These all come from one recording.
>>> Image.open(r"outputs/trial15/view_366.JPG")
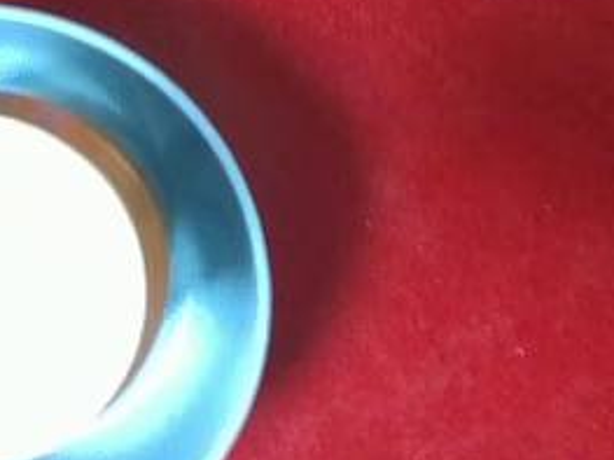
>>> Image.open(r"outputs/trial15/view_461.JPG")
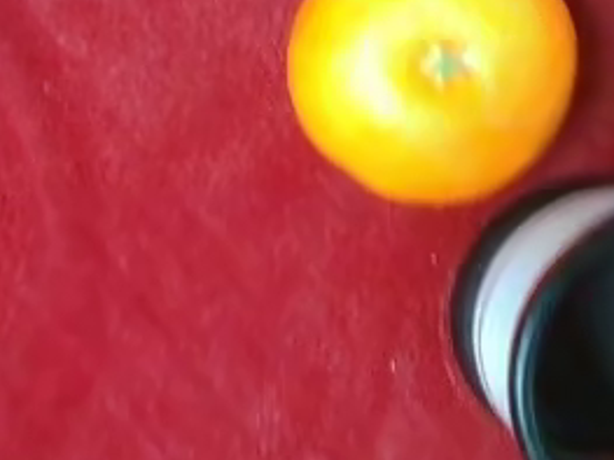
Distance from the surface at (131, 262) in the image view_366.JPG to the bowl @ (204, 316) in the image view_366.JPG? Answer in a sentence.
The segment joining the bowl @ (204, 316) in the image view_366.JPG and the surface at (131, 262) in the image view_366.JPG has a length of 7.5cm.

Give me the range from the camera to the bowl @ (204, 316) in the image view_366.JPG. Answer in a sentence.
The z-distance from the camera to the bowl @ (204, 316) in the image view_366.JPG is 30.4cm.

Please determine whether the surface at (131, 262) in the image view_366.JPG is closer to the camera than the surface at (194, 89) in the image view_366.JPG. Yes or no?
Yes

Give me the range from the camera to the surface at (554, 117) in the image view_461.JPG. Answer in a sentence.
The range from the camera to the surface at (554, 117) in the image view_461.JPG is 36.9cm.

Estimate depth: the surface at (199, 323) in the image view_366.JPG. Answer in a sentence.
By my estimate, the surface at (199, 323) in the image view_366.JPG is 30.6cm from the camera.

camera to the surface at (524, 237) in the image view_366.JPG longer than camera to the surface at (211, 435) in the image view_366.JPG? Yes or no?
Yes

